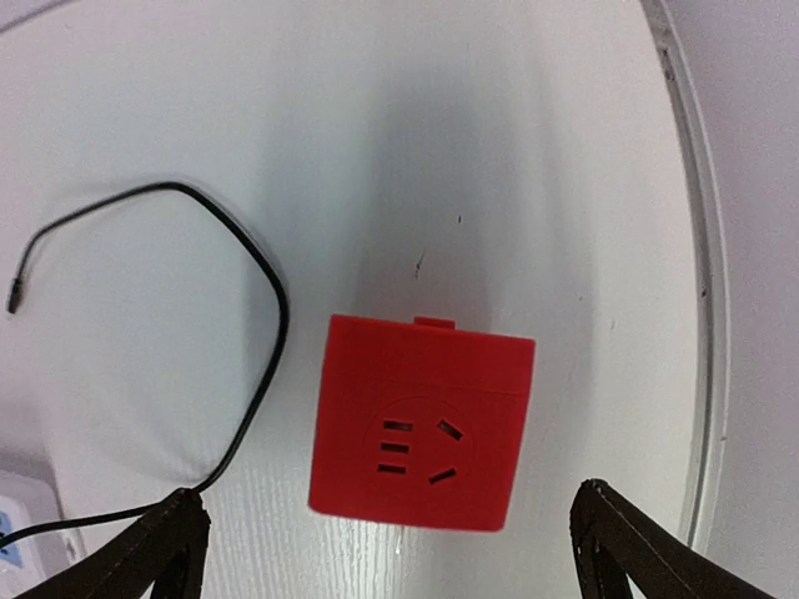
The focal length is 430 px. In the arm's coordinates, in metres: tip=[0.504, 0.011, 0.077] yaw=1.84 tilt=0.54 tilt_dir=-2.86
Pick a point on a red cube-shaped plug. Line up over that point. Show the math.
Red cube-shaped plug: at (422, 399)
Spot straight below the gripper: (388, 491)
Gap right in the picture ≈ 0.010 m
Gap up in the picture ≈ 0.027 m
Picture right, in the arm's axes = (cos(yaw), sin(yaw)) = (cos(1.84), sin(1.84)) = (-0.266, 0.964)
Picture up, in the arm's axes = (-sin(yaw), cos(yaw)) = (-0.964, -0.266)
Move = gap right × picture right + gap up × picture up = 0.010 × (-0.266, 0.964) + 0.027 × (-0.964, -0.266) = (-0.029, 0.002) m
New position = tip + move = (0.504, 0.011) + (-0.029, 0.002) = (0.475, 0.013) m
Distance to move = √((-0.029)² + 0.002²) = 0.029 m
Lined up before the move (within 0.02 m)? 0.029 ≥ 0.02, so no
